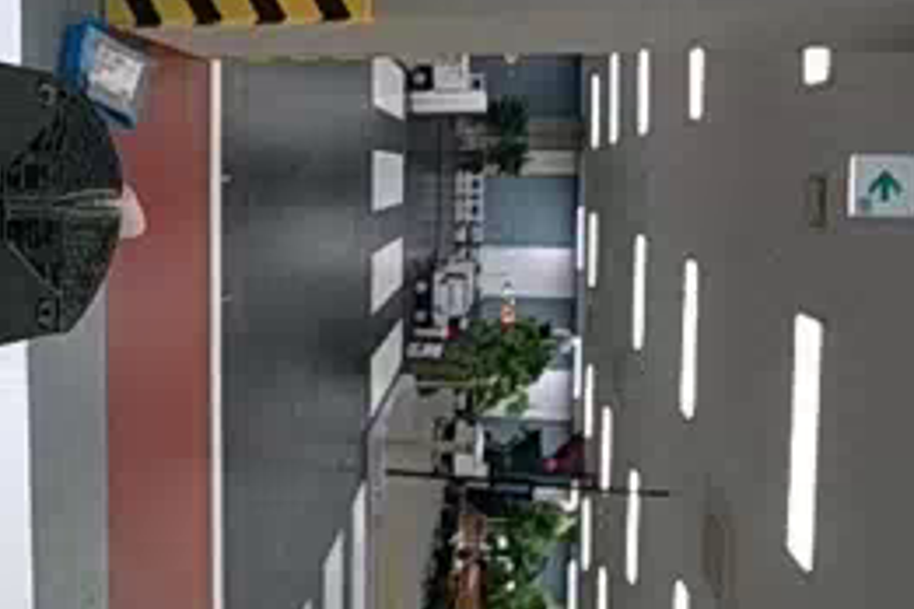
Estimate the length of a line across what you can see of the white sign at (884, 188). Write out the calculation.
True size: about 21.3 cm
Opposite edges: (884, 155), (884, 215)
Size in the image = 215 - 155 = 60 px
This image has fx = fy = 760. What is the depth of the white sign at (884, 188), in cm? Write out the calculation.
Depth = focal length * true size / size in the image = 760 * 21.3 / 60 = 269.8 cm
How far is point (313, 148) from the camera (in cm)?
469.1
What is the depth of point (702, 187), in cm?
592.9
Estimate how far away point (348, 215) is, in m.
5.775
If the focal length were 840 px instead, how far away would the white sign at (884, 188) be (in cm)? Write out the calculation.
Depth = focal length * true size / size in the image = 840 * 21.3 / 60 = 298.2 cm
